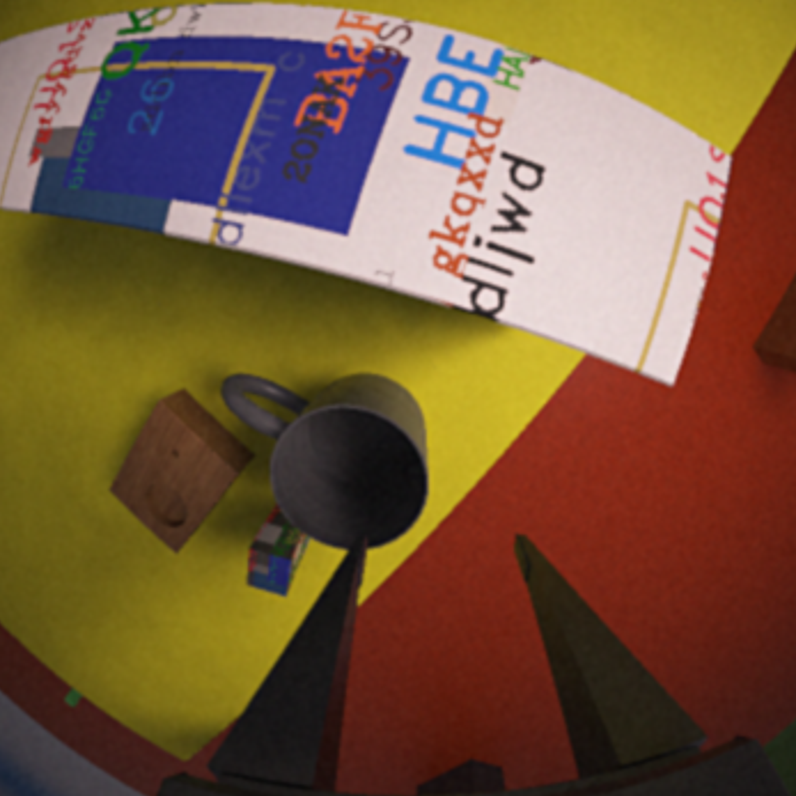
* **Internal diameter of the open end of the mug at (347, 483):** 6.8 cm
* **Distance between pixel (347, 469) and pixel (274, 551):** 6.8 cm
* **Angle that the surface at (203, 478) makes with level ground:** 0 deg
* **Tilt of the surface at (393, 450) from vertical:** 90 deg
